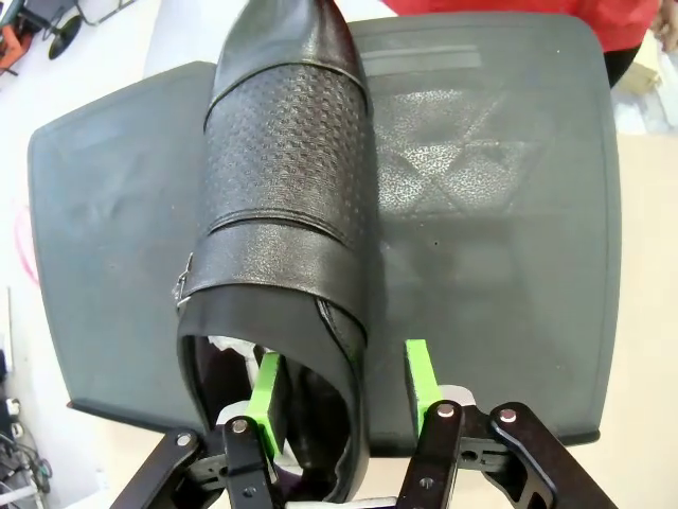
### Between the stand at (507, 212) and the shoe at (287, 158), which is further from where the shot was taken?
The stand

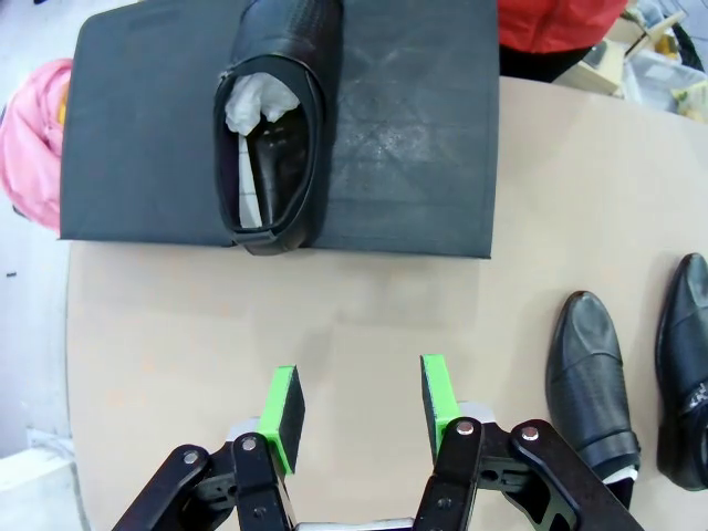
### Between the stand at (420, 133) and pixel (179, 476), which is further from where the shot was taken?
The stand at (420, 133)

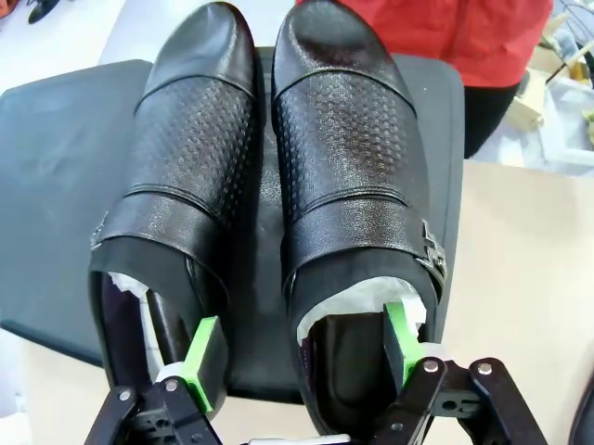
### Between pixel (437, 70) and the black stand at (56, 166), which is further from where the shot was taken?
The black stand at (56, 166)

